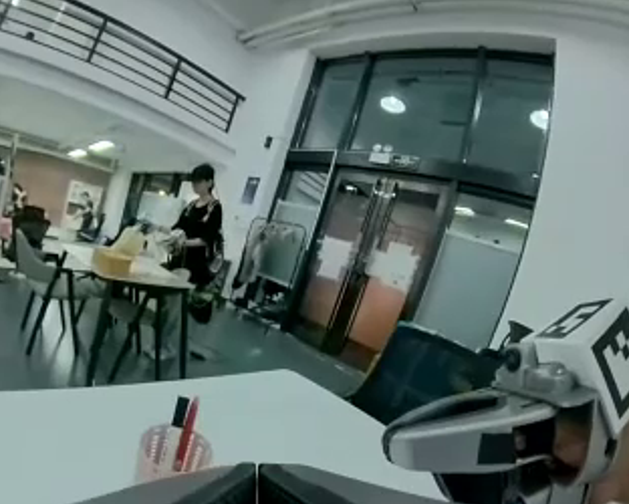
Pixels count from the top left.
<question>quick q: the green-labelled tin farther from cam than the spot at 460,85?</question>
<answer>green-labelled tin not visible</answer>
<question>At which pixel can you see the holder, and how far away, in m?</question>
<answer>170,454, 0.3 metres</answer>
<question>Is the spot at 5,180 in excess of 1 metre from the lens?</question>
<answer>yep</answer>
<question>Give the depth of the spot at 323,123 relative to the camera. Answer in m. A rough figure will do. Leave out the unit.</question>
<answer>4.9</answer>
